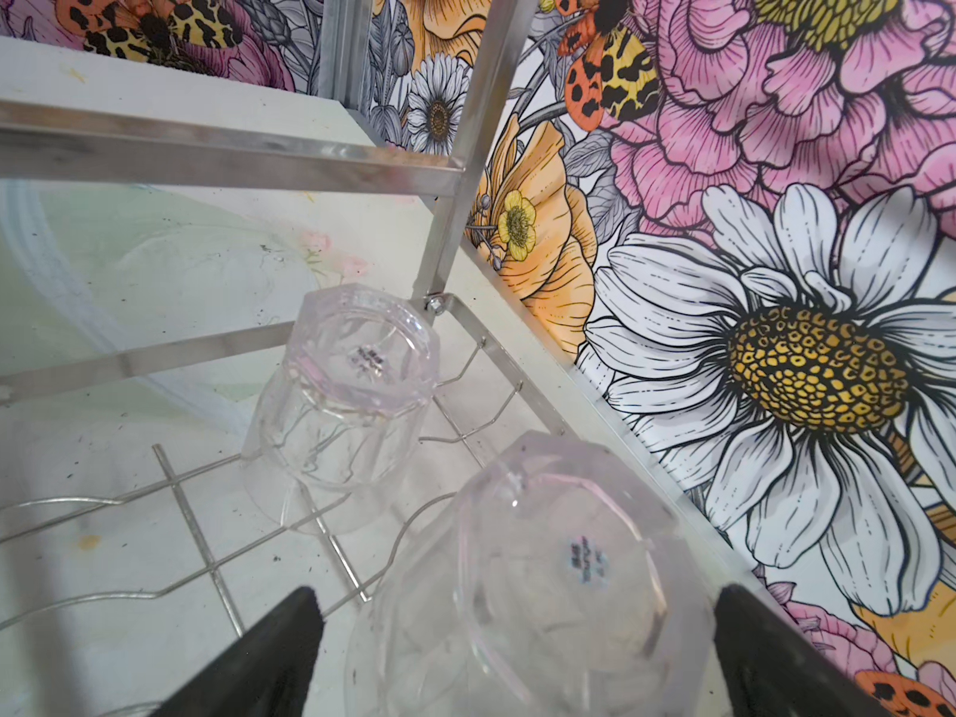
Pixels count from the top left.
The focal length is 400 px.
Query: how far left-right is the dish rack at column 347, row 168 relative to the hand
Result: left 0.059 m
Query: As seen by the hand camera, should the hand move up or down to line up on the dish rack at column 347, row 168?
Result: up
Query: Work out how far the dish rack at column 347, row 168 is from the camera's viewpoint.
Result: around 0.143 m
